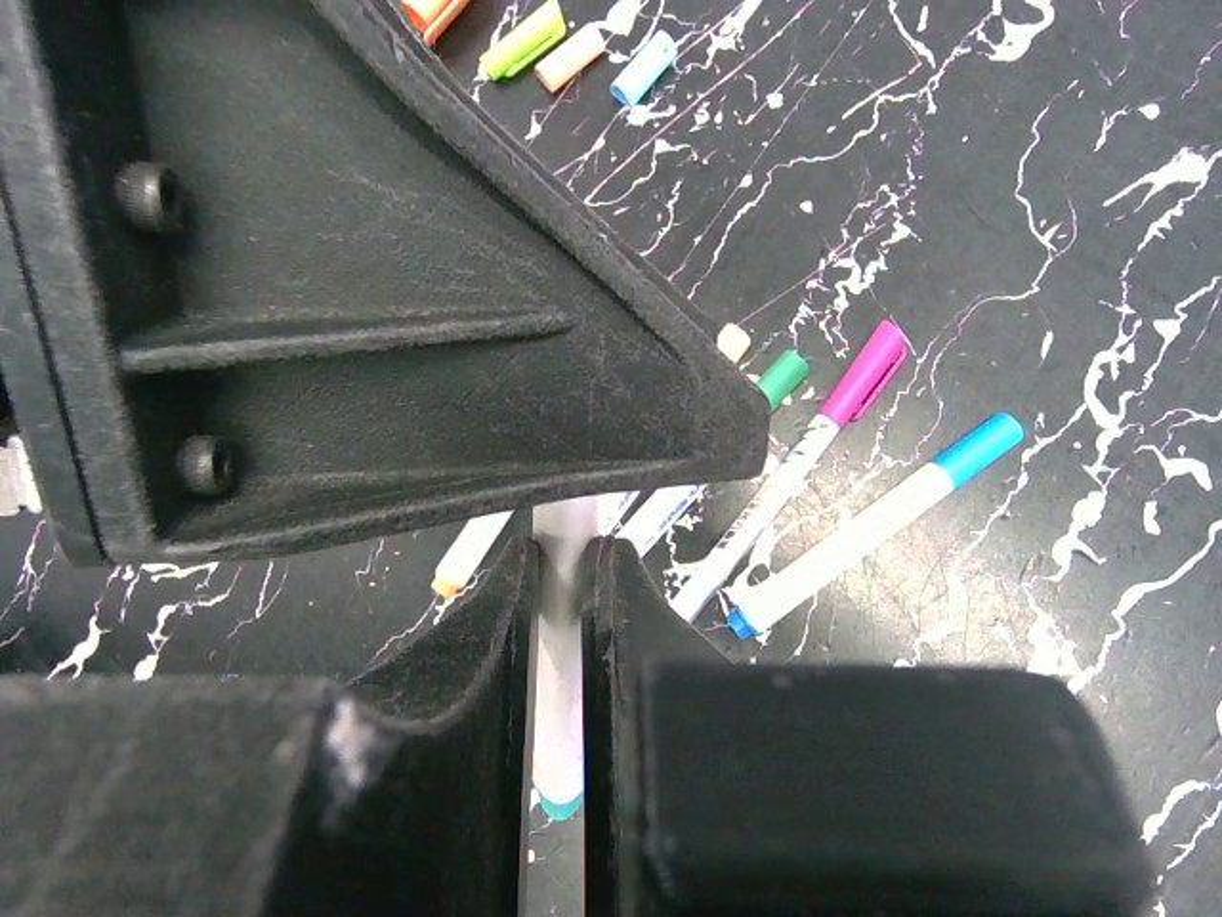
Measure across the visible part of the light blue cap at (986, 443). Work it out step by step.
Real span ≈ 2.9 cm
Opposite edges: (948, 472), (1017, 421)
Apparent span = sqrt((1017 - 948)^2 + (472 - 421)^2) = 86 px
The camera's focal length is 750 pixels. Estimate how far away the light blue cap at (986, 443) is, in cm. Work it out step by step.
Depth = focal length * real span / apparent span = 750 * 2.9 / 86 = 25.3 cm
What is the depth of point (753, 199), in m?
0.300
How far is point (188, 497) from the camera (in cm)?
9.0
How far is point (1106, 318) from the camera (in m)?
0.266
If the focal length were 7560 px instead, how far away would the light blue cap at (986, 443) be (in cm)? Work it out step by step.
Depth = focal length * real span / apparent span = 7560 * 2.9 / 86 = 254.9 cm
